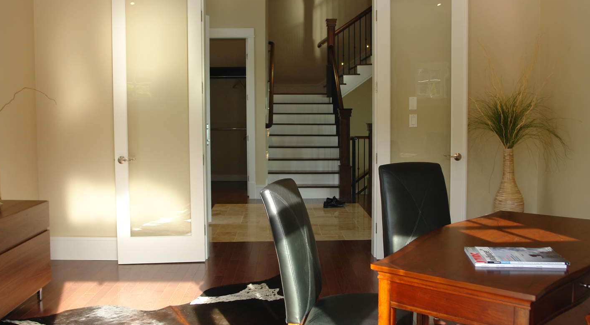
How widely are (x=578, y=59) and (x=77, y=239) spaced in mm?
4363

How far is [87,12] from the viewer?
407cm

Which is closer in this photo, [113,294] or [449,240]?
[449,240]

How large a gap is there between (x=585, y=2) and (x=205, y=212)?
339cm

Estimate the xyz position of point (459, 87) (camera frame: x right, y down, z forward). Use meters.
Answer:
(1.41, -0.64, 4.05)

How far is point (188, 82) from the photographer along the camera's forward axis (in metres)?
4.08

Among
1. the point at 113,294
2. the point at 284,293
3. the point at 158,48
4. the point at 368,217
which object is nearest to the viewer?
the point at 284,293

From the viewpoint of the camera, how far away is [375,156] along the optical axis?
4.19 m

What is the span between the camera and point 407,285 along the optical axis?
1.66m

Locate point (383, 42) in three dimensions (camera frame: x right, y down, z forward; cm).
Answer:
(76, -103, 406)

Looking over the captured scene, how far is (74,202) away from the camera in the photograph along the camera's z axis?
4221 millimetres

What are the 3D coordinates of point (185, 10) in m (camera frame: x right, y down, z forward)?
(-0.93, -1.30, 4.02)

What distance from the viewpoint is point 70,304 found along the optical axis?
3250 millimetres

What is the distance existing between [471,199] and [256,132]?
367cm

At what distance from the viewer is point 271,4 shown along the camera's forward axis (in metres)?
9.50

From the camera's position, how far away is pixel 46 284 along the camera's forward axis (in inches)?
131

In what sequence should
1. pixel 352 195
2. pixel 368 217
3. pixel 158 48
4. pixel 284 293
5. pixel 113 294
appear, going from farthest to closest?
1. pixel 352 195
2. pixel 368 217
3. pixel 158 48
4. pixel 113 294
5. pixel 284 293

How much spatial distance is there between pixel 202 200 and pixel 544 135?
298cm

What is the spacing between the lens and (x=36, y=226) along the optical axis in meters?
3.17

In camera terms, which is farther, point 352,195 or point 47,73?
point 352,195

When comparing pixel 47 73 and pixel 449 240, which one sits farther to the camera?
pixel 47 73

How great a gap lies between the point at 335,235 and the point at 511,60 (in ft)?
7.79

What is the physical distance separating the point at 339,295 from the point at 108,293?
2.04 meters
